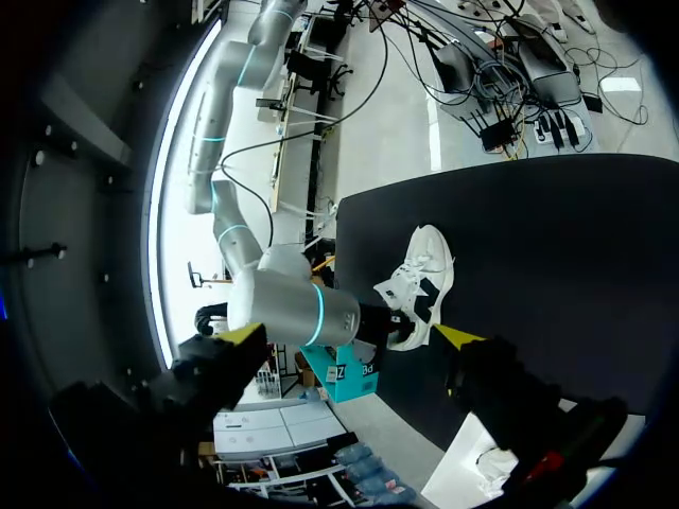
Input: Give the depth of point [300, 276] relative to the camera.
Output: 1.2 feet
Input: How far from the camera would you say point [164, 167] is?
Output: 7.5 feet
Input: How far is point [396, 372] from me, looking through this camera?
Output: 1.9 feet
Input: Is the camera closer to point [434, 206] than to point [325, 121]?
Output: yes
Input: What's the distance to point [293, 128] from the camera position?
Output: 10.3 feet
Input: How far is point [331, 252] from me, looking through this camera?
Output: 9.2 feet
